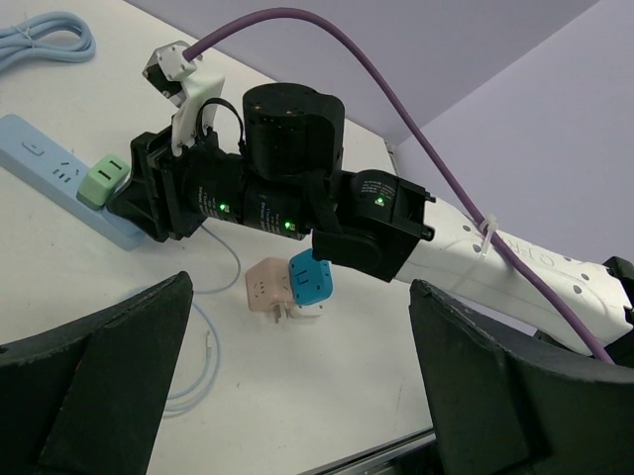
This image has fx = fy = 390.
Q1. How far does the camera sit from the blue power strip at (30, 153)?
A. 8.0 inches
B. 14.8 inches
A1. B. 14.8 inches

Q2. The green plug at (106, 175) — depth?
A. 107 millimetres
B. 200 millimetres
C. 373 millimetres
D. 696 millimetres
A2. C. 373 millimetres

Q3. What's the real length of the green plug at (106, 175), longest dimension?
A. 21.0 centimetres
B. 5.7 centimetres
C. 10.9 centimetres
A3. B. 5.7 centimetres

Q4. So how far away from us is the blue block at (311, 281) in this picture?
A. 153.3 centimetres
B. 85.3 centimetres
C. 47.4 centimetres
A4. C. 47.4 centimetres

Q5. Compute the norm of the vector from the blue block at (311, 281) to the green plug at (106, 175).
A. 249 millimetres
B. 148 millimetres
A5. A. 249 millimetres

